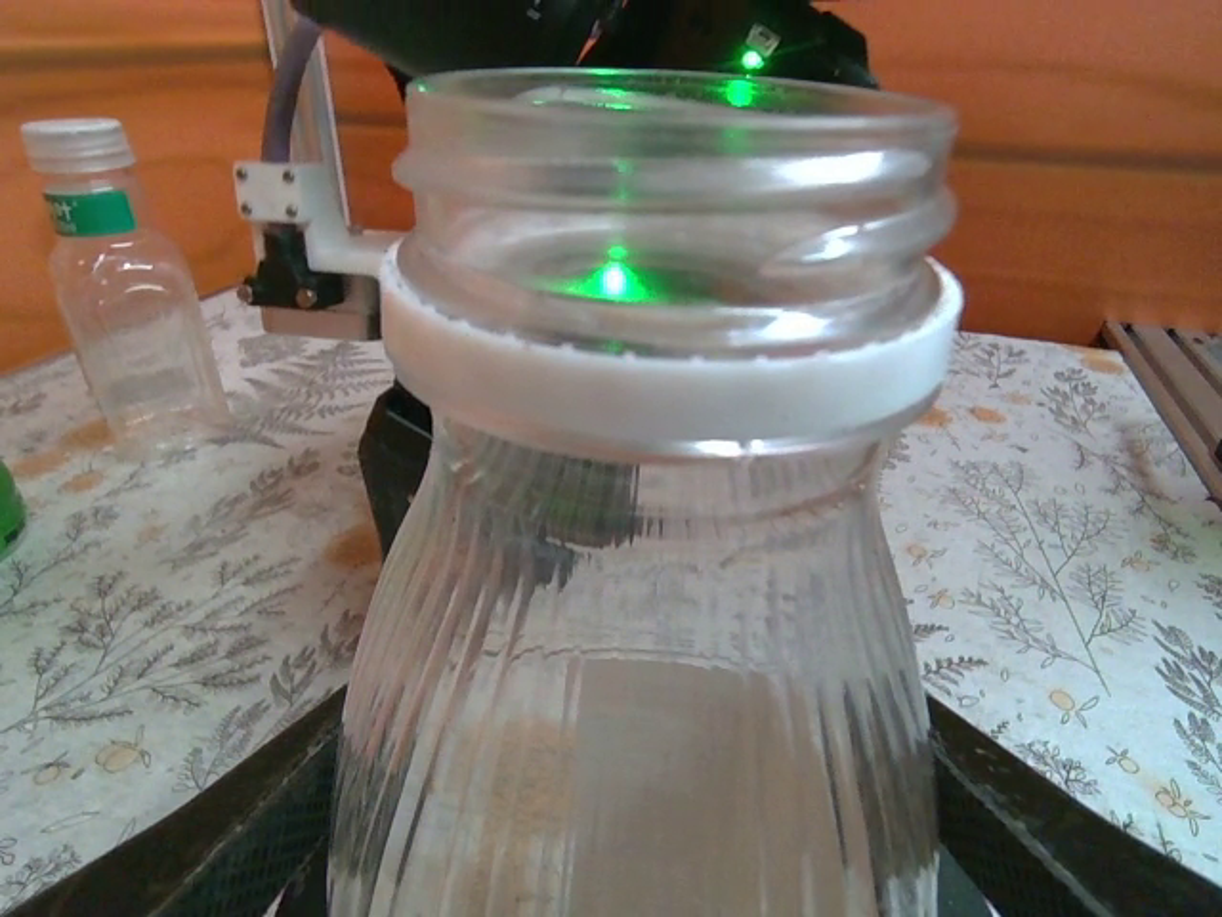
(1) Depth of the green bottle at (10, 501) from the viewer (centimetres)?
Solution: 32.2 centimetres
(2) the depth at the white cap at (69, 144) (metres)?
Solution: 0.326 metres
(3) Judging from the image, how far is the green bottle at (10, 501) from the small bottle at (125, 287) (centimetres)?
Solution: 11.0 centimetres
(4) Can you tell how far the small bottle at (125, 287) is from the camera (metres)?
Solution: 0.355 metres
